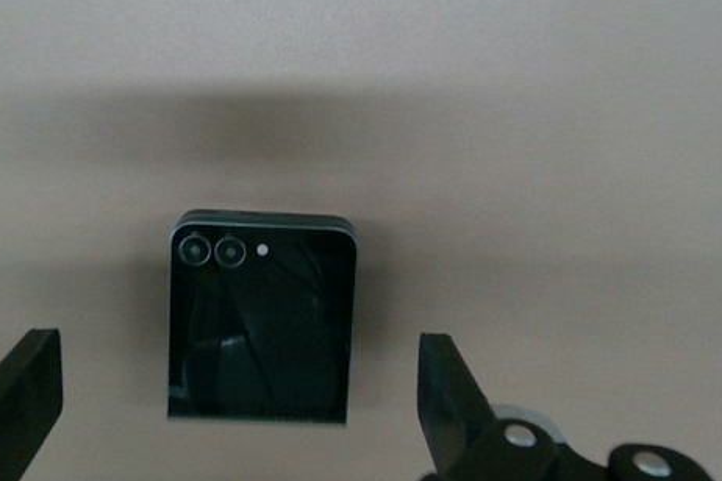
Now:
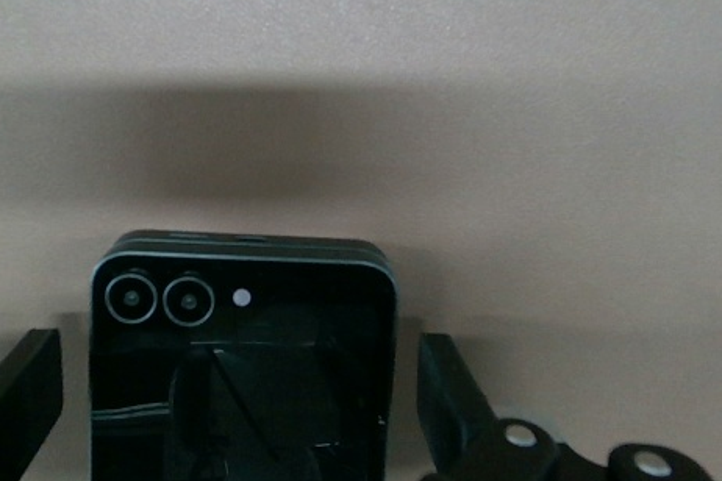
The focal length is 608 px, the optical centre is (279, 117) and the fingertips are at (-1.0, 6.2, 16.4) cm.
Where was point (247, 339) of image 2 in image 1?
[265, 274]
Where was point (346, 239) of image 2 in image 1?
[329, 215]
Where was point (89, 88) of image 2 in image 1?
[161, 97]
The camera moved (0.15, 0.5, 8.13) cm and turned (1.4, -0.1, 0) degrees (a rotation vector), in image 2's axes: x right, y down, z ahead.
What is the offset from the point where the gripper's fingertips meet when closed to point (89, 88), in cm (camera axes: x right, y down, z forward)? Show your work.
Same point in image 1: (161, 97)
Lens distortion: small
Without the rotation = (161, 97) rotated by (-1.4, 0.1, 0) degrees = (162, 112)
Shift in x = 162 - 89 = 73 px
Pixels from centre = 162 - 279 = -117 px
Depth = (focal length * move right - pixels from centre * move ahead) / shift = (608 * 0.15 - (-117) * 8.13) / 73 = (91.2 - (-951.21)) / 73 = 1042.41 / 73 = 14.3 cm
Right of the camera = (x - centre x) * depth / focal length = (89 - 279) * 14.3 / 608 = -4.5 cm
Down from the camera = (y - centre y) * depth / focal length = (88 - 117) * 14.3 / 608 = -0.7 cm
Offset = (right, down, depth) - fingertips = (-4.5, -0.7, 14.3) - (-1.0, 6.2, 16.4) = (-3.5, -6.9, -2.1) cm
Between the fingers? no
